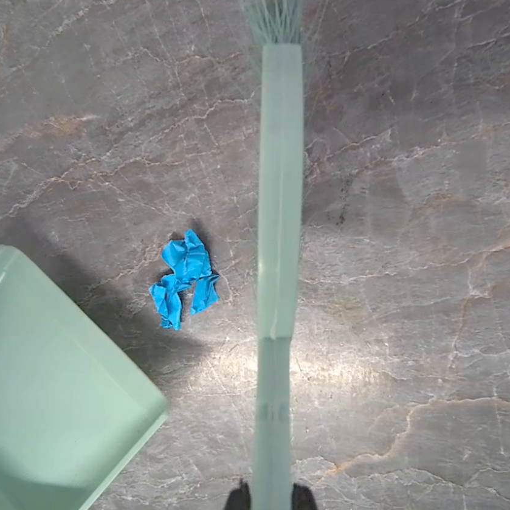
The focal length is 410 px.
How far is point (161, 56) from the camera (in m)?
0.237
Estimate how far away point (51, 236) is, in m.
0.276
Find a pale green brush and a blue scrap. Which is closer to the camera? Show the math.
Pale green brush: pixel (273, 7), depth ~ 21.9 cm
Blue scrap: pixel (184, 253), depth ~ 25.5 cm
Compare the depths: 21.9 < 25.5
Closer to the camera: pale green brush
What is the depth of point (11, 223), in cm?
28.0
